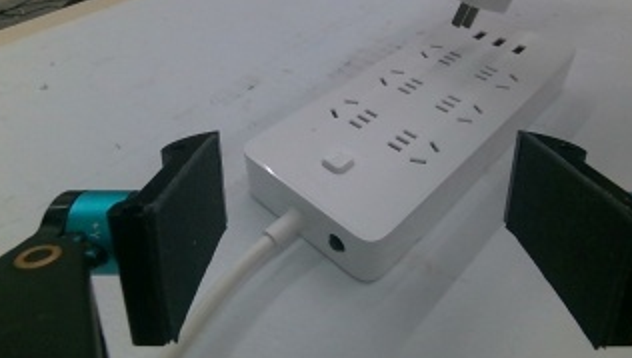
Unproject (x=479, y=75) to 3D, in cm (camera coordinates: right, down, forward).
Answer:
(9.8, -6.2, 25.4)

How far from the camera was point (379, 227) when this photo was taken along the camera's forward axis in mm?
178

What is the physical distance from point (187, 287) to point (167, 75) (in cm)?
26.6

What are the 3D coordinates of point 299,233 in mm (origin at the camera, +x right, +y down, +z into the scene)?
(-8, 26, 210)

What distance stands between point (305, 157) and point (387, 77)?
0.278ft

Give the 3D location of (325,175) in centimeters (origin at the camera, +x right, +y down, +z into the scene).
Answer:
(0.4, -0.2, 19.8)

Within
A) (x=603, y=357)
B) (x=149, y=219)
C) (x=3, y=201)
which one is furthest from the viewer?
(x=3, y=201)

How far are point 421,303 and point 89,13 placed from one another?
0.396m

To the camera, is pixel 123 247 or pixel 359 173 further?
pixel 359 173

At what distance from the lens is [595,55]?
32.8 cm

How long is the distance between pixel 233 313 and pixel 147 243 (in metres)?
0.120

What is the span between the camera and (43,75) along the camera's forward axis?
32.4 centimetres

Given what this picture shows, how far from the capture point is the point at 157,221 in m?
0.074

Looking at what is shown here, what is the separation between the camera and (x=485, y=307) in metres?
0.183

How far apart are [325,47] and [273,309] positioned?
0.225 meters

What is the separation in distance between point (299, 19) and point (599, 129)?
0.250 m

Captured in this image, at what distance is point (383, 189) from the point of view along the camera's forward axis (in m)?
0.192

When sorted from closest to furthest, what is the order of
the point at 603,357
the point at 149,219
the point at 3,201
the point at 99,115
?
the point at 149,219 → the point at 603,357 → the point at 3,201 → the point at 99,115

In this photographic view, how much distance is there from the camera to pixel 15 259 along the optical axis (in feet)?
0.223

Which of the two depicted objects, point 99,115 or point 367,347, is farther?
point 99,115

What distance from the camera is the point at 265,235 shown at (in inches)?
7.67

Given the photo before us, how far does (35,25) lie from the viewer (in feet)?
1.270

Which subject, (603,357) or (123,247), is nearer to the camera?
(123,247)
